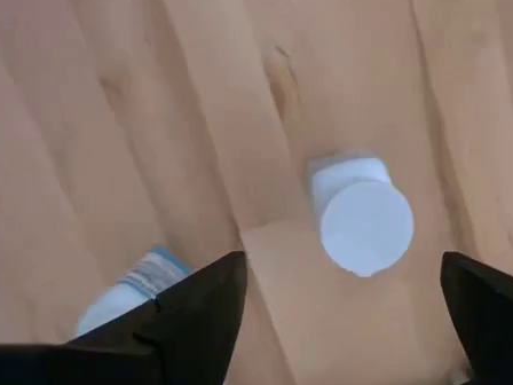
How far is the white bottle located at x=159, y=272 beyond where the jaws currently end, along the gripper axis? 0.083 meters
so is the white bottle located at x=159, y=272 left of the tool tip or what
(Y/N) Y
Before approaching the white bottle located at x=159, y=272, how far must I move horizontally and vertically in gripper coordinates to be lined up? left 0.095 meters, down 0.054 meters
